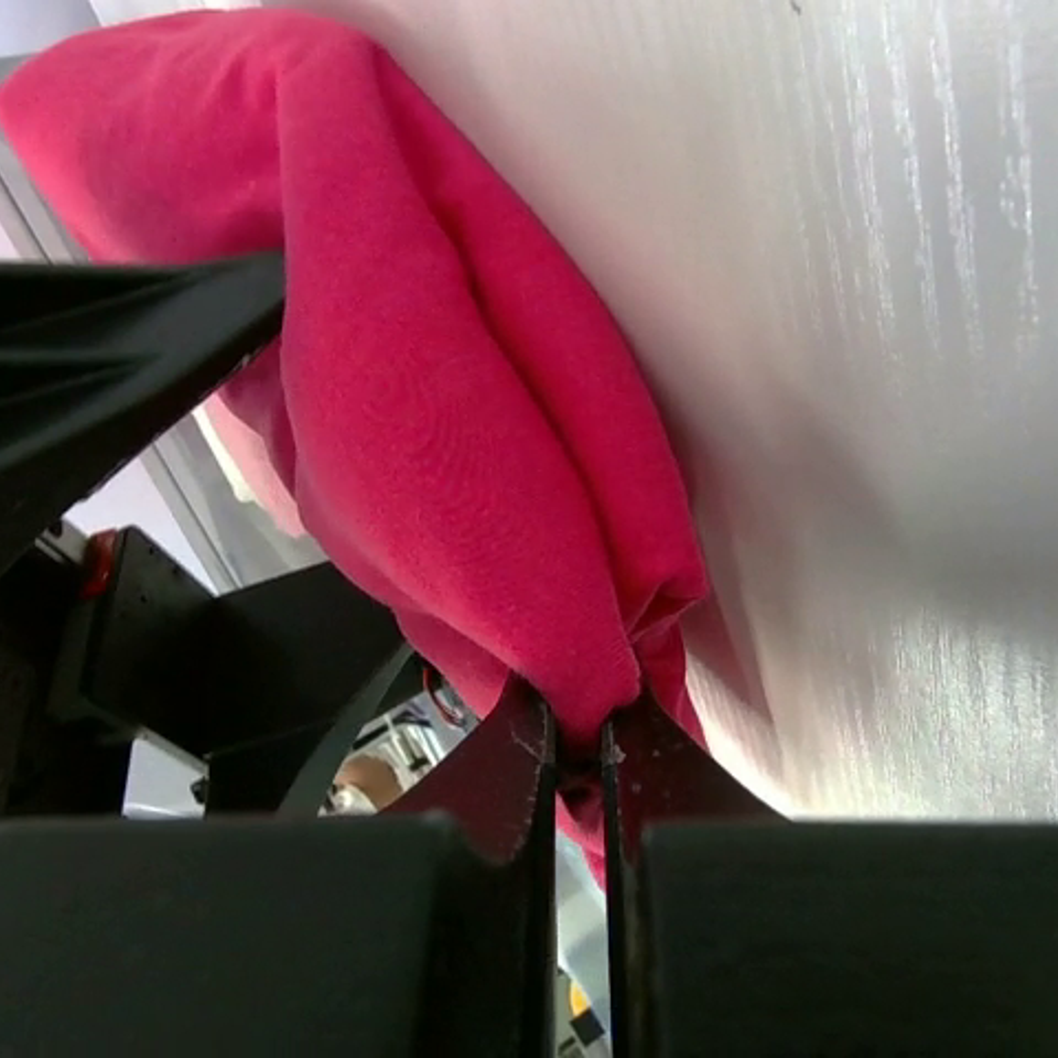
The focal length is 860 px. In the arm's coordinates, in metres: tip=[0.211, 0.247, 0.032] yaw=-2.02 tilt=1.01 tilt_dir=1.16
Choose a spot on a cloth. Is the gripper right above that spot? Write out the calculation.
Cloth: pixel (450, 413)
Where the gripper would land: (709, 581)
Offset right in the image ≈ -0.032 m
Offset up in the image ≈ 0.034 m
Image right, in the arm's axes = (cos(yaw), sin(yaw)) = (cos(-2.02), sin(-2.02)) = (-0.434, -0.901)
Image up, in the arm's axes = (-sin(yaw), cos(yaw)) = (0.901, -0.434)
Move = offset right × image right + offset up × image up = -0.032 × (-0.434, -0.901) + 0.034 × (0.901, -0.434) = (0.045, 0.014) m
Target = tip + move = (0.211, 0.247) + (0.045, 0.014) = (0.256, 0.261) m
Length of the move = √(0.045² + 0.014²) = 0.047 m
Lined up (within 0.02 m)? 0.047 ≥ 0.02, so no
